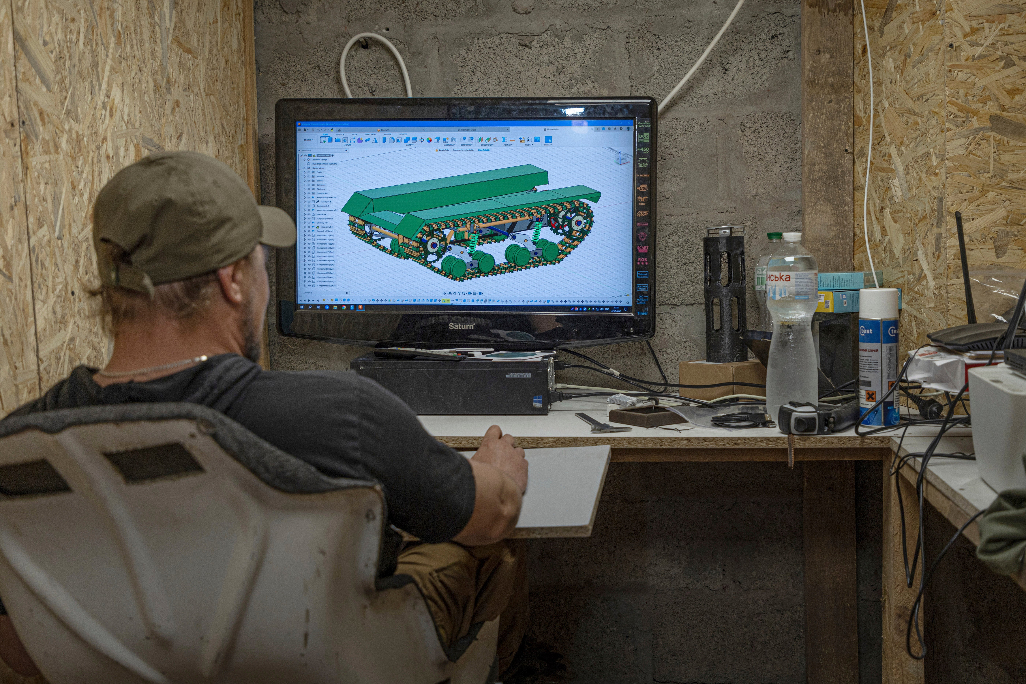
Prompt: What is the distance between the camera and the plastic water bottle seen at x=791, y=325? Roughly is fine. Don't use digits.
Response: One hundred seventy-five centimetres

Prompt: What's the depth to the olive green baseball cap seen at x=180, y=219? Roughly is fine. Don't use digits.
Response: One hundred seventeen centimetres

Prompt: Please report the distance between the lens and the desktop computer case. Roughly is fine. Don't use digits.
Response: One hundred eighty-six centimetres

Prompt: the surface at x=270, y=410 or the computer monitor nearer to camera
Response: The surface at x=270, y=410

